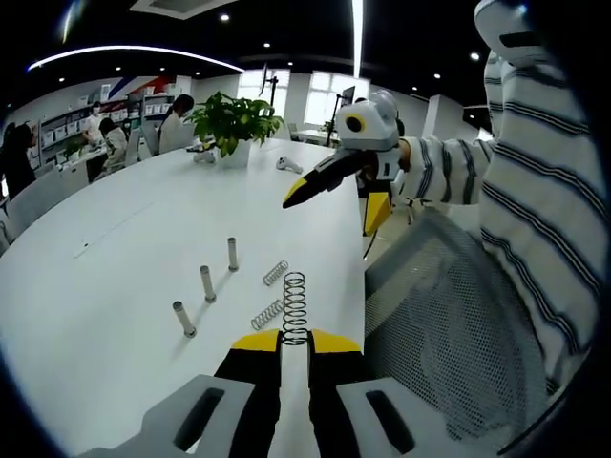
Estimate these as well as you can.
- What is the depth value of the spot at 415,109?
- 3803 millimeters
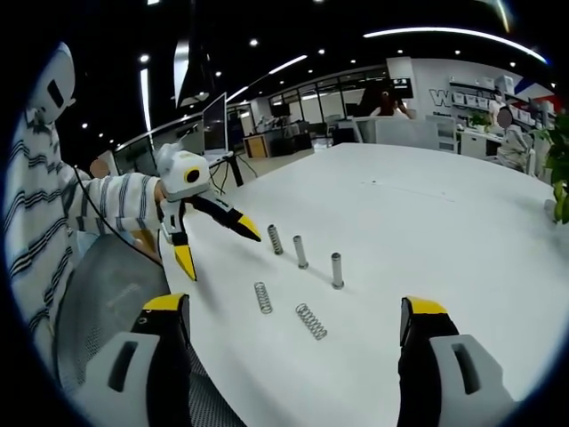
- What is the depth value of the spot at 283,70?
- 4479 millimeters
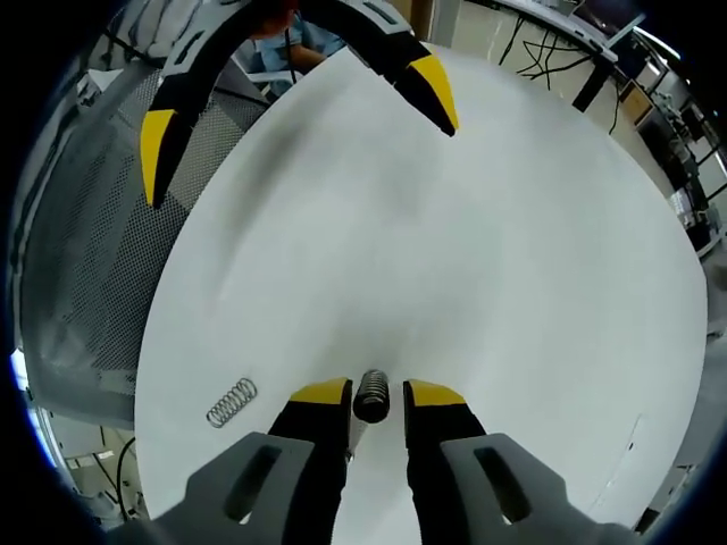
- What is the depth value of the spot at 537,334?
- 145 millimeters
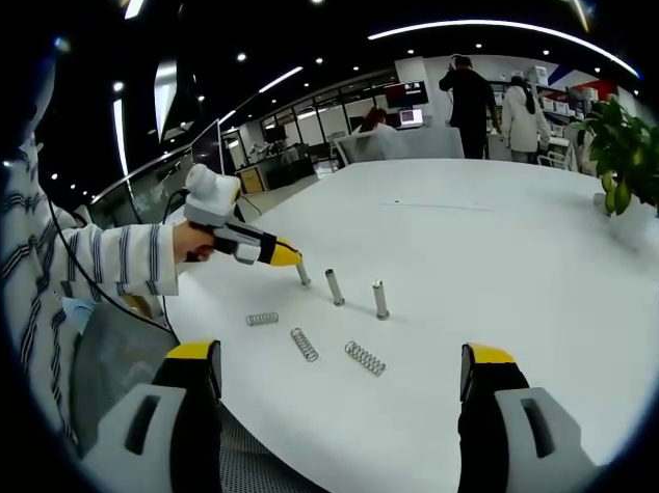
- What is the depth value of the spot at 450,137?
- 1018 millimeters
